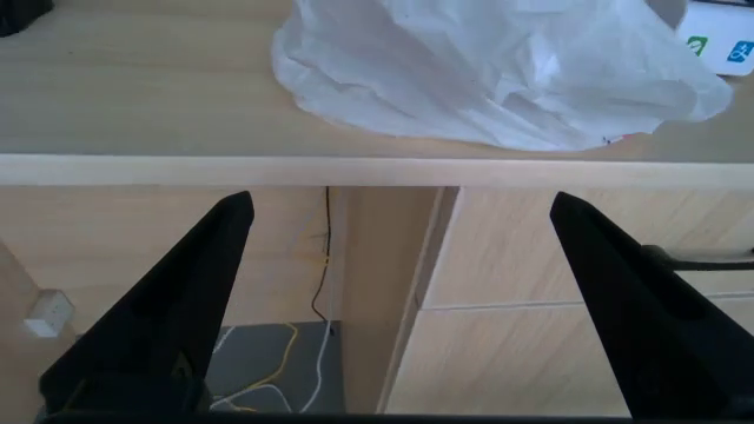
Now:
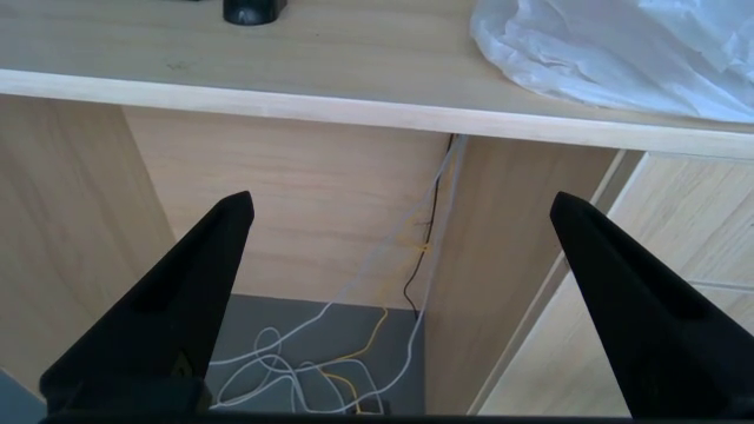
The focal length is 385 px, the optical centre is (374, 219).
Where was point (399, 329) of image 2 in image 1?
[312, 344]
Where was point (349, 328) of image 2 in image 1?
[258, 350]
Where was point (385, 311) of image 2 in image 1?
[294, 328]
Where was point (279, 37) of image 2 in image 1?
out of view
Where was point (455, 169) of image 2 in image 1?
hidden
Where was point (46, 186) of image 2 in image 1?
out of view
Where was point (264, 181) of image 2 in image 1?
[131, 207]
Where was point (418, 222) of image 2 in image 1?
[316, 233]
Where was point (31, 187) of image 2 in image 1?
out of view
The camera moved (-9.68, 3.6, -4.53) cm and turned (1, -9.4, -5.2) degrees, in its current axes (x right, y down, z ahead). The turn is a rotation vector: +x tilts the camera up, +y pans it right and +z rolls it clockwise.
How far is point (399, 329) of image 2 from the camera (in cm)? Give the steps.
In image 1: (312, 344)
Lens distortion: small
Corrected for the turn = (312, 344) rotated by (-1, 9.4, 5.2) degrees = (364, 346)
Shift in x = 364 - 399 = -35 px
Pixels from centre = 364 - 374 = -10 px
Depth = (focal length · move right - pixels from centre · move ahead) / shift = (385 · (-9.68) - (-10) · (-4.53)) / (-35) = (-3726.8 - 45.3) / (-35) = -3772.1 / (-35) = 107.8 cm
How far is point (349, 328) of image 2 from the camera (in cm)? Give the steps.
In image 1: (258, 350)
Lens distortion: small
Corrected for the turn = (258, 350) rotated by (-1, 9.4, 5.2) degrees = (313, 345)
Shift in x = 313 - 349 = -36 px
Pixels from centre = 313 - 374 = -61 px
Depth = (focal length · move right - pixels from centre · move ahead) / shift = (385 · (-9.68) - (-61) · (-4.53)) / (-36) = (-3726.8 - 276.33) / (-36) = -4003.13 / (-36) = 111.2 cm
